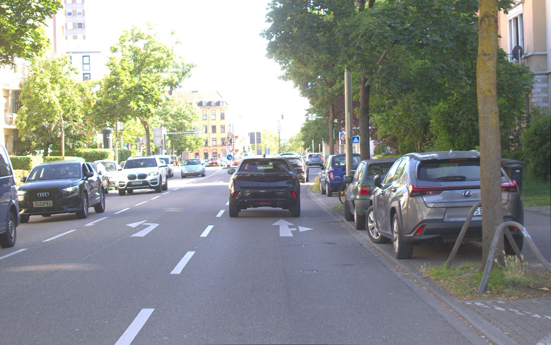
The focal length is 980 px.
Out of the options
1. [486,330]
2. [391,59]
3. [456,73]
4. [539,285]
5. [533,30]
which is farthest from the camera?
[533,30]

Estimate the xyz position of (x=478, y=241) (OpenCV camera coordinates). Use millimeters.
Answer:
(2828, 990, 13568)

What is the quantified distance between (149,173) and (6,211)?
85.4ft

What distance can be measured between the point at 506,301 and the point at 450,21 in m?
13.0

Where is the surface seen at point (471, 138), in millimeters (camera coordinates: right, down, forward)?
(5773, -884, 28640)

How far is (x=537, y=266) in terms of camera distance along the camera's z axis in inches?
504

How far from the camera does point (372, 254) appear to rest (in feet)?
50.5

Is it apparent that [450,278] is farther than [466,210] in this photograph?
No

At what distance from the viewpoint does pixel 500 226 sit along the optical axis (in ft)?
37.1

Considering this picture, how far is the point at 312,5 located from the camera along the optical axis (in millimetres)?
24319

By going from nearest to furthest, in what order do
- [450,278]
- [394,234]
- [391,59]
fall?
1. [450,278]
2. [394,234]
3. [391,59]

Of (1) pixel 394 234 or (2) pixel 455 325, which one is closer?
(2) pixel 455 325

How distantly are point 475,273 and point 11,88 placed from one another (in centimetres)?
6716

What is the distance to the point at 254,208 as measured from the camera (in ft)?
78.5

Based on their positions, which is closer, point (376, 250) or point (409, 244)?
point (409, 244)

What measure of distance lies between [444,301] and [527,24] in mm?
39111

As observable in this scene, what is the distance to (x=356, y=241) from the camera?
58.1ft

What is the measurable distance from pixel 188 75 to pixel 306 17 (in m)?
44.2

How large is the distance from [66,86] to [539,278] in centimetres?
3022

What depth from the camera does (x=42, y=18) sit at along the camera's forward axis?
21.6 meters

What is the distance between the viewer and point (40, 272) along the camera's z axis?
13141 millimetres

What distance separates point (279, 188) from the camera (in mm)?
23588

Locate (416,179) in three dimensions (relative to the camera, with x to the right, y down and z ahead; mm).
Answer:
(1985, 145, 13627)
